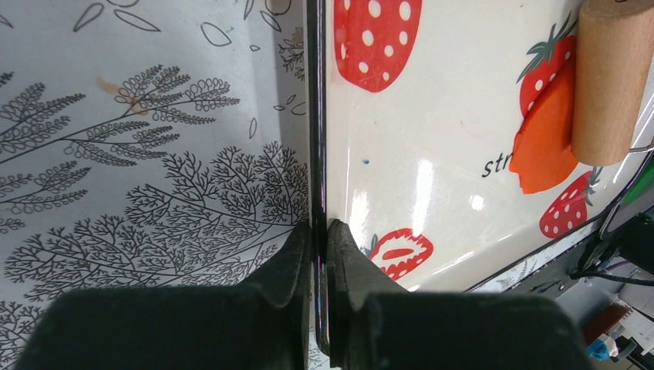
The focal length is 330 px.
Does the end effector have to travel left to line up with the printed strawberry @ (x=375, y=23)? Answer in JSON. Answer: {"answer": false}
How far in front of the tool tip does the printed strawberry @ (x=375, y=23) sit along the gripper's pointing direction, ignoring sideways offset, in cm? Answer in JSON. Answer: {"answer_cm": 3.9}
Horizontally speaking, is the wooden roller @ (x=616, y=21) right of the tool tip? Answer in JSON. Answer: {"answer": true}
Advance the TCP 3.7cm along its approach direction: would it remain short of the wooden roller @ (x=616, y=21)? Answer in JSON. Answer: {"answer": true}
